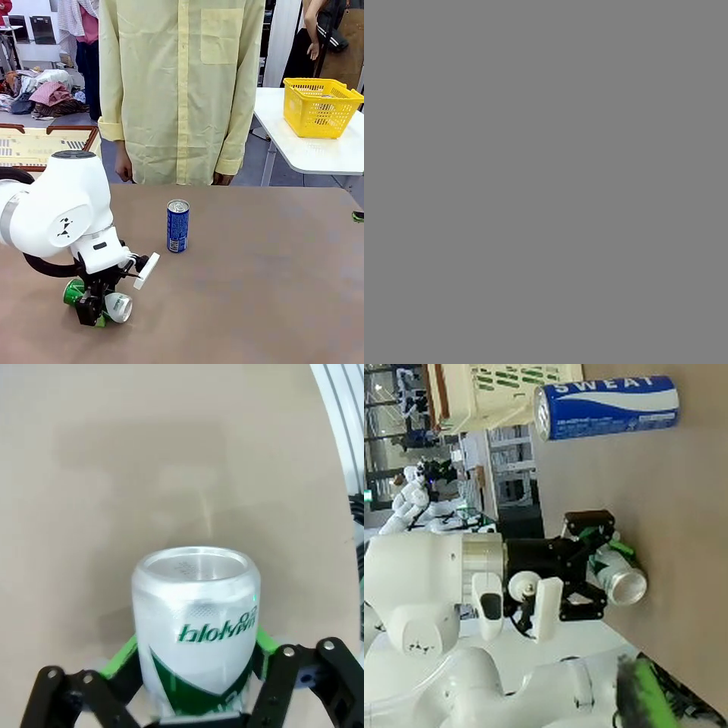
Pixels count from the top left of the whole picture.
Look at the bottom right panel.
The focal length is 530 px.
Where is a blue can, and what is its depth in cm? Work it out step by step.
Pixel: (604, 409)
Opposite edges: (604, 380), (610, 434)
Apparent span = √((610 − 604)² + (434 − 380)²) = 54 px
Actual span ≈ 5.1 cm
Distance from the camera = focal length × actual span / apparent span = 530 × 5.1 / 54 = 50.1 cm
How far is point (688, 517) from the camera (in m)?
0.49
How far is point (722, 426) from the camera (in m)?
0.40
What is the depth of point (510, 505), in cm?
373.7
